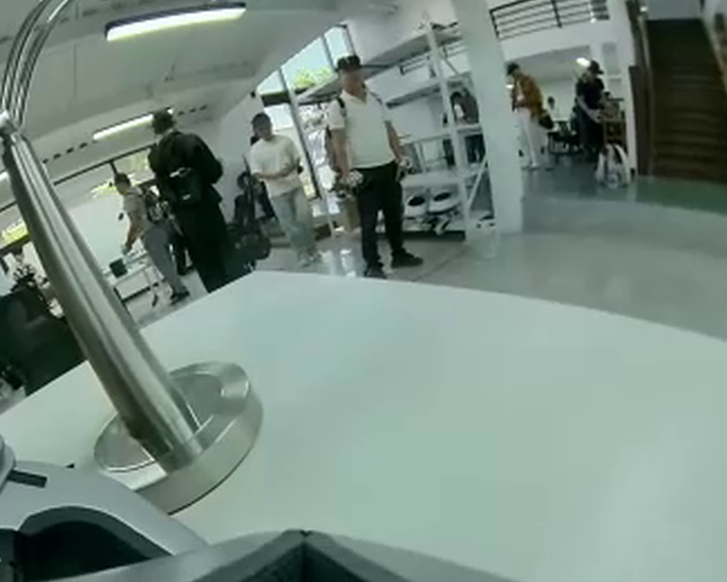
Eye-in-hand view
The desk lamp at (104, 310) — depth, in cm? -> about 16.7 centimetres
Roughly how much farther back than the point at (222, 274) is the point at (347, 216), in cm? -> about 144.2 centimetres
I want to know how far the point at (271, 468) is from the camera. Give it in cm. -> about 18.1 centimetres
